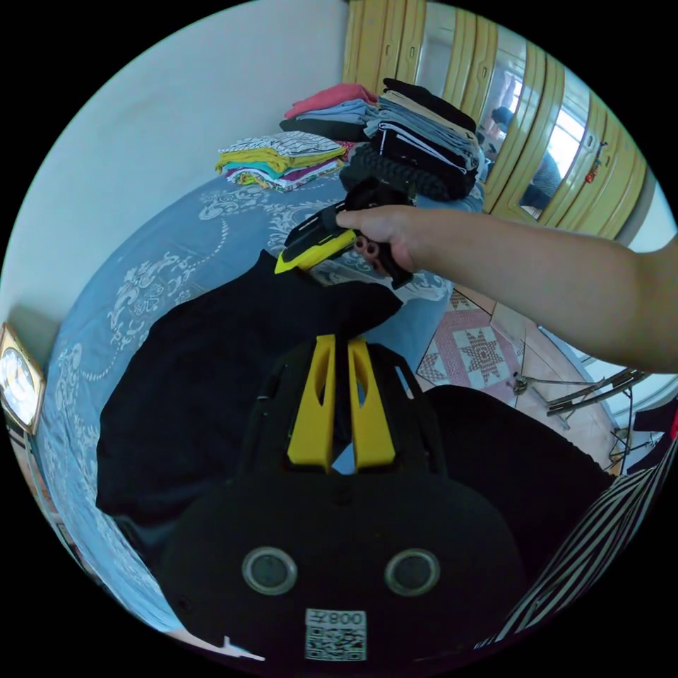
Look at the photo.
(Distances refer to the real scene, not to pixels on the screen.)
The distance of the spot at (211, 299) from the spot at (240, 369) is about 138mm.
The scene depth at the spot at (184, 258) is 331mm.
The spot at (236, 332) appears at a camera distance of 251mm.
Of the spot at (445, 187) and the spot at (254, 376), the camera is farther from the spot at (445, 187).
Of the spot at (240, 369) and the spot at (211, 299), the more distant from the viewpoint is the spot at (211, 299).
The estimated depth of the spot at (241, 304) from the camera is 270mm.
